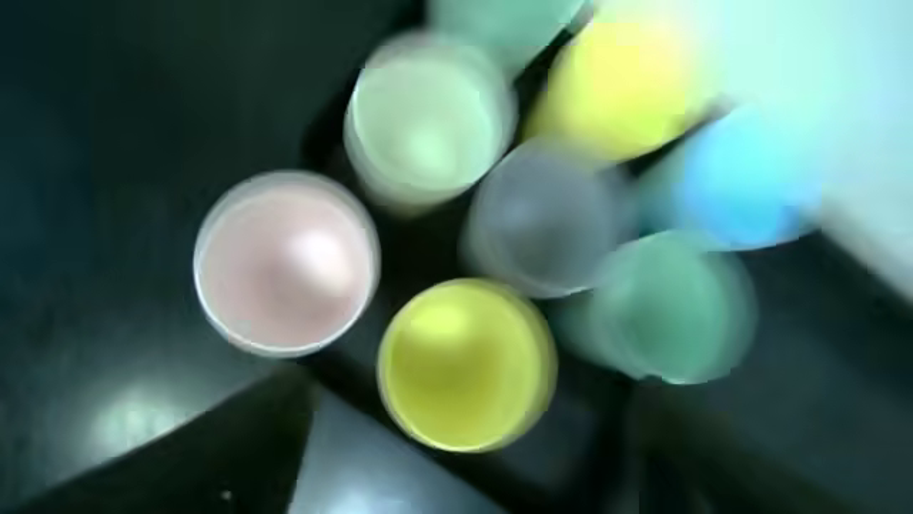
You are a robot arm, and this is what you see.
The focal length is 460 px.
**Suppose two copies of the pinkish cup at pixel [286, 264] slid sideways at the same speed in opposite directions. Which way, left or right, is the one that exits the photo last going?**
right

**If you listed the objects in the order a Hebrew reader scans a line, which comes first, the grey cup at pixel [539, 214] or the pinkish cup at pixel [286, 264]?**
the grey cup

